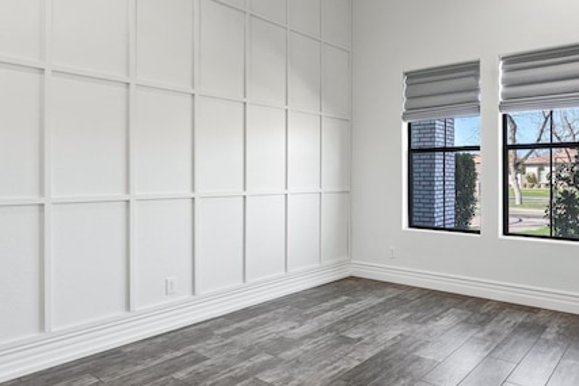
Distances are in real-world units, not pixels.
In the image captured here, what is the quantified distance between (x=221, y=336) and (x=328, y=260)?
189cm

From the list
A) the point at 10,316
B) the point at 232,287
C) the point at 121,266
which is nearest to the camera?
the point at 10,316

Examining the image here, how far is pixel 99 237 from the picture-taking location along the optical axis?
309 cm

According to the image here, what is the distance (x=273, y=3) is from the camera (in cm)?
423

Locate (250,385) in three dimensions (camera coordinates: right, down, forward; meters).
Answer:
(-0.21, 1.04, 2.52)

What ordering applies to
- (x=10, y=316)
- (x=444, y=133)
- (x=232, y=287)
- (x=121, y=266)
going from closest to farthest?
(x=10, y=316)
(x=121, y=266)
(x=232, y=287)
(x=444, y=133)

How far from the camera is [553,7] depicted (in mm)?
3671

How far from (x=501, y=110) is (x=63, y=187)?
140 inches

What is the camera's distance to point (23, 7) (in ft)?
8.97

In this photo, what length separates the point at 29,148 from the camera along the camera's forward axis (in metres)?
2.77

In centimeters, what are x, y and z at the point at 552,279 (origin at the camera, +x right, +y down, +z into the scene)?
(225, 74, 375)

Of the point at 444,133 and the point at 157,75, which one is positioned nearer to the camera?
the point at 157,75

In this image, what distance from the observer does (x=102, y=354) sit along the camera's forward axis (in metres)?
3.05

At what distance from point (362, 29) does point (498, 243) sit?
2744mm

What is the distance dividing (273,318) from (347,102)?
264 centimetres

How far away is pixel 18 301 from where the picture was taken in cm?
276

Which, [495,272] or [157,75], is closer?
[157,75]

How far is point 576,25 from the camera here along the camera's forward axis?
3.55 metres

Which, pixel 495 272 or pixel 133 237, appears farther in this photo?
pixel 495 272

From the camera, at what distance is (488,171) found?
4098 mm

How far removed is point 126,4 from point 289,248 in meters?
2.50

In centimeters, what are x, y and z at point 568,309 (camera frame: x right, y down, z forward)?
(233, 97, 365)

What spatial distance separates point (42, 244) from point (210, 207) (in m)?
1.25
